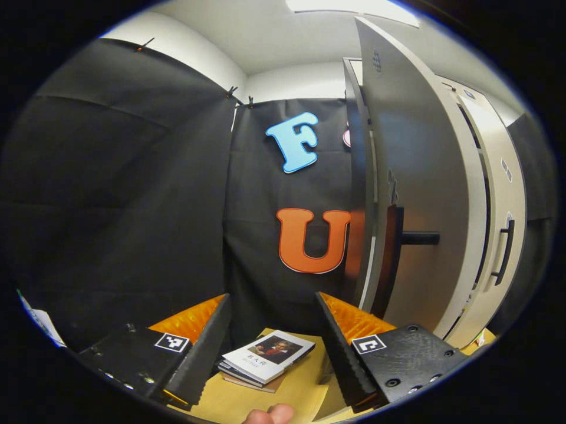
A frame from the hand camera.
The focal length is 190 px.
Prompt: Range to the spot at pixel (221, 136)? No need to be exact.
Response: About 777 mm.

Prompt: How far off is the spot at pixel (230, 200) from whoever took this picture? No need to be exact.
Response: Its depth is about 816 mm.

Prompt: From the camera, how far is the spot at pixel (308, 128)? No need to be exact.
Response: 853 mm from the camera.

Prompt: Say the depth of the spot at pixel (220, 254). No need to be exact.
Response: It's 761 mm away.

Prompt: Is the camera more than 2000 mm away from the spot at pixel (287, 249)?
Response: no

